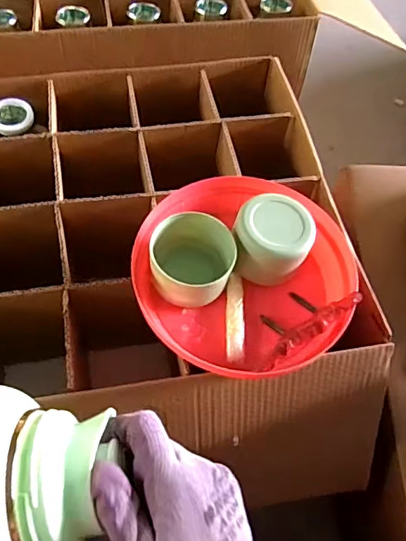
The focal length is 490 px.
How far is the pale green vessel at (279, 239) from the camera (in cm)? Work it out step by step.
Edges: (271, 193), (271, 285)
True size ≈ 10.1 cm
Apparent size = 285 − 193 = 92 px
Distance = focal length × true size / apparent size = 490 × 10.1 / 92 = 53.8 cm
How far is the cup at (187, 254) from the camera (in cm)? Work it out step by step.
Edges: (192, 211), (192, 308)
True size ≈ 10.5 cm
Apparent size = 308 − 211 = 97 px
Distance = focal length × true size / apparent size = 490 × 10.5 / 97 = 53.0 cm
